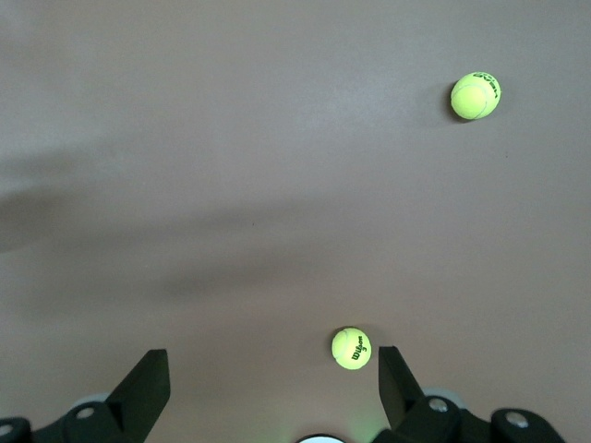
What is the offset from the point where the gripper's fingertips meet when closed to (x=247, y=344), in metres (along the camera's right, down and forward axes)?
(-0.083, 0.169, 0.506)

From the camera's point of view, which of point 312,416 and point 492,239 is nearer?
point 492,239

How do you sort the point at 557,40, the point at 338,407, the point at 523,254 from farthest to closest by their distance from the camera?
the point at 338,407, the point at 523,254, the point at 557,40

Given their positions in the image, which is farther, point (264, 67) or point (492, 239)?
point (492, 239)

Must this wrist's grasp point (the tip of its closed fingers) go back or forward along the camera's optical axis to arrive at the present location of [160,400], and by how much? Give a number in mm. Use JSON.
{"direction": "back", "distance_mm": 24}

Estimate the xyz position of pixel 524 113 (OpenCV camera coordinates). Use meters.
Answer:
(0.358, -0.174, 0.561)

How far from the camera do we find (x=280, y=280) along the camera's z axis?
64.0cm

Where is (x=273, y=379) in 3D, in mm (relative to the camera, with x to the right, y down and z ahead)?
(-46, 301, 683)

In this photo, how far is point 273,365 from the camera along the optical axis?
2.220 ft

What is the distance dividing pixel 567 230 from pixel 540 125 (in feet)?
0.601

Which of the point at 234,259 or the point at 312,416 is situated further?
the point at 312,416

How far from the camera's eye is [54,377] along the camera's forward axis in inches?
27.72

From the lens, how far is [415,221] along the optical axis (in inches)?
23.87

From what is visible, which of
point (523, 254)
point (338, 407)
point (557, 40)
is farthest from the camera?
point (338, 407)

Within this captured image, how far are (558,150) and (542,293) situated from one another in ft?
0.811

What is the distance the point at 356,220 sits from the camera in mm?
610

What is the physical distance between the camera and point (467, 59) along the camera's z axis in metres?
0.548

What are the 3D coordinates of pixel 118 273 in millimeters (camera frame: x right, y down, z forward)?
(-328, 93, 651)

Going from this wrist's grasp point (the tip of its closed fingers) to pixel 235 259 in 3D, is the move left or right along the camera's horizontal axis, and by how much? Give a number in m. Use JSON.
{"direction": "left", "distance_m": 0.099}

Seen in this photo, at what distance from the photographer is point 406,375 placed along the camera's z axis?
0.122 metres

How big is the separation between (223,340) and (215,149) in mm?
350

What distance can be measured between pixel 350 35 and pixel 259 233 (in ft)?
1.148

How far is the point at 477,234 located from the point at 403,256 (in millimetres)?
130

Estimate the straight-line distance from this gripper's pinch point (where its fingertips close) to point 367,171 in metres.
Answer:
0.469

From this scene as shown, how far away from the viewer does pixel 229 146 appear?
593 millimetres

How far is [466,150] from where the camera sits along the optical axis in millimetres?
577

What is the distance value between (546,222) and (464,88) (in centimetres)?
27.7
